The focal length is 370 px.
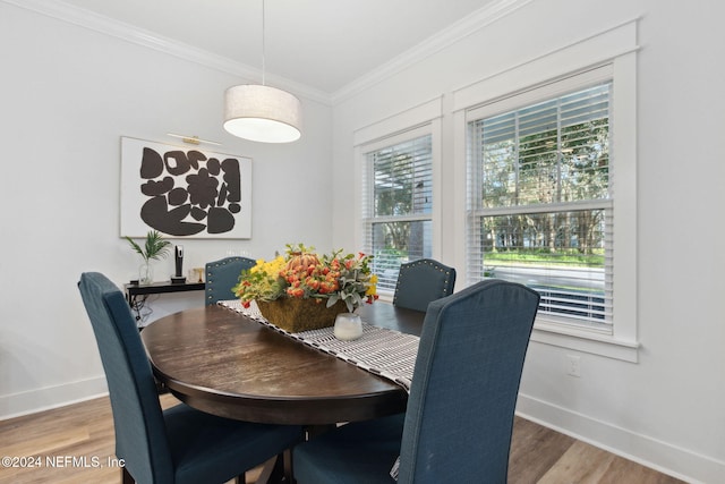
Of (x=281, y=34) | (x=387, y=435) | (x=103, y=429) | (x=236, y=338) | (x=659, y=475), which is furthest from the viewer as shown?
(x=281, y=34)

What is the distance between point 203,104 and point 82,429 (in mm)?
2567

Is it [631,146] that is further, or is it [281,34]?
[281,34]

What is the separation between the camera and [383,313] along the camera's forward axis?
6.55 ft

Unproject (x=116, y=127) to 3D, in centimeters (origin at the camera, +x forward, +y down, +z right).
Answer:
(279, -87, -187)

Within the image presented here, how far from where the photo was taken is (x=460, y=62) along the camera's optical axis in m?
2.79

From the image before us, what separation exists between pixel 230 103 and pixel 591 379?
2.50m

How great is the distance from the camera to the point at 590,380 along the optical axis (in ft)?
6.95

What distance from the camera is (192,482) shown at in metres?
1.10

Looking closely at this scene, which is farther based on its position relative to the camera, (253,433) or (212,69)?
(212,69)

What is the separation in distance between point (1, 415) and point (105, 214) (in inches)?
56.5

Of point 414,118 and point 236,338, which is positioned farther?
point 414,118

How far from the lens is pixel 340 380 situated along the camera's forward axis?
106 cm

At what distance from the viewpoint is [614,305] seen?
2021 millimetres

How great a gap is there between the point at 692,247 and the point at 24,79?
4.06 meters

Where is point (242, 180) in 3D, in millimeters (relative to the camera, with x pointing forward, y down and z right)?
(3410, -567, -1108)

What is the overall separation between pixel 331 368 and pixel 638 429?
184cm

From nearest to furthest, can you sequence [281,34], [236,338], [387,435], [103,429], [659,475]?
[387,435]
[236,338]
[659,475]
[103,429]
[281,34]

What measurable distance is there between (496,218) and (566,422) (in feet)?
4.42

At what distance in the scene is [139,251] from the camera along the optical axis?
278cm

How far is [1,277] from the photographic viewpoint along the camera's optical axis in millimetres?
2389

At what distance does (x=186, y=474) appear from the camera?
3.59ft

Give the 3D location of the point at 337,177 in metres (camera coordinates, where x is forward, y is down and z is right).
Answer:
(4.09, -0.72, -0.28)
